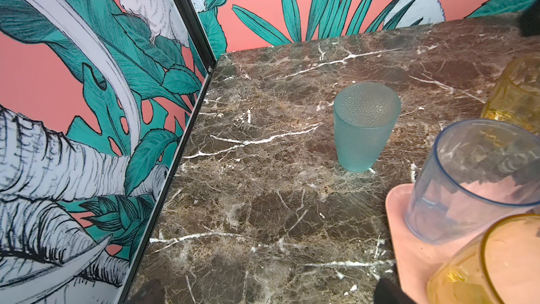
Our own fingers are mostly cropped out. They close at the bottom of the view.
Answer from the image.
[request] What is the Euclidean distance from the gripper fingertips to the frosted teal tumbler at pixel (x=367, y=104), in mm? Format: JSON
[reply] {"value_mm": 258}
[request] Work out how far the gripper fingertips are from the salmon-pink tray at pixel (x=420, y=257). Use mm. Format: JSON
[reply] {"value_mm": 274}
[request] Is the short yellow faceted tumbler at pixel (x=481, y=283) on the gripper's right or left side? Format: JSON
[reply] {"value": "right"}
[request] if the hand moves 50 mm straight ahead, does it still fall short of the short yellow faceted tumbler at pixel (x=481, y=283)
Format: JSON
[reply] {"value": false}
